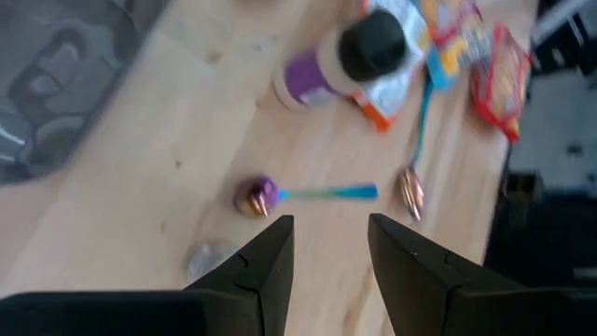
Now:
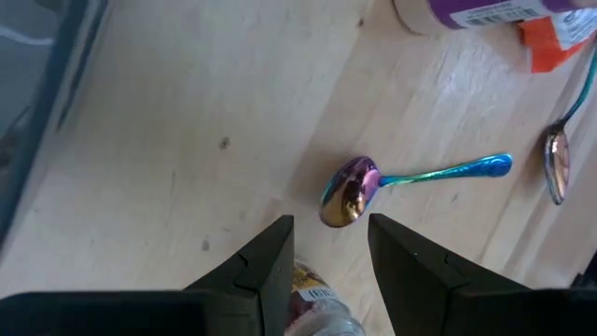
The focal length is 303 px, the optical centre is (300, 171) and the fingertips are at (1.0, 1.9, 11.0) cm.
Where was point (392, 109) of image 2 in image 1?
[283, 152]
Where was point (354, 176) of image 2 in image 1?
[264, 191]
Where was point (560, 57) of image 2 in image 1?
[385, 123]
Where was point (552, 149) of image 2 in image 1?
[408, 185]
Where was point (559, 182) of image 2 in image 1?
[417, 207]
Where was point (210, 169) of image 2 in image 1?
[169, 180]
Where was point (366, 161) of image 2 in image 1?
[269, 183]
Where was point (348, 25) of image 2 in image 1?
[248, 104]
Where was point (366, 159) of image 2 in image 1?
[269, 182]
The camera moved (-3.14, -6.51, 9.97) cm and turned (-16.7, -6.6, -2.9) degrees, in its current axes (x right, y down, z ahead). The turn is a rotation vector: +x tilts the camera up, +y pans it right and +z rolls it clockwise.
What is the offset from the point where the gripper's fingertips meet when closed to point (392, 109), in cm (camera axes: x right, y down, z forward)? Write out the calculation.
Same point in image 1: (283, 152)
Lens distortion: small
With the camera's turn undone = (283, 152) rotated by (16.7, 6.6, 2.9) degrees = (322, 59)
Shift in x = 322 - 392 = -70 px
Pixels from centre = 322 - 300 = 22 px
Depth = (focal length · move right - pixels from centre · move ahead) / shift = (303 · (-3.14) - 22 · 9.97) / (-70) = (-951.42 - 219.34) / (-70) = -1170.76 / (-70) = 16.7 cm
Right of the camera = (x - centre x) · depth / focal length = (392 - 300) · 16.7 / 303 = 5.1 cm
Down from the camera = (y - centre y) · depth / focal length = (109 - 171) · 16.7 / 303 = -3.4 cm
Offset = (right, down, depth) - fingertips = (5.1, -3.4, 16.7) - (1.0, 1.9, 11.0) = (4.1, -5.3, 5.7) cm
If I closed now, would that point be between the fingertips? no
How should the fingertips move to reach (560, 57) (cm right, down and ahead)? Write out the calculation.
Same point in image 1: (385, 123)
Lens distortion: small
With the camera's turn undone = (385, 123) rotated by (16.7, 6.6, 2.9) degrees = (440, 27)
Shift in x = 440 - 560 = -120 px
Pixels from centre = 440 - 300 = 140 px
Depth = (focal length · move right - pixels from centre · move ahead) / shift = (303 · (-3.14) - 140 · 9.97) / (-120) = (-951.42 - 1395.8) / (-120) = -2347.22 / (-120) = 19.6 cm
Right of the camera ≈ 17.0 cm
Down from the camera ≈ -7.5 cm
Offset = (right, down, depth) - fingertips = (17.0, -7.5, 19.6) - (1.0, 1.9, 11.0) = (16.0, -9.4, 8.6) cm
If I closed now, would that point be between the fingertips? no
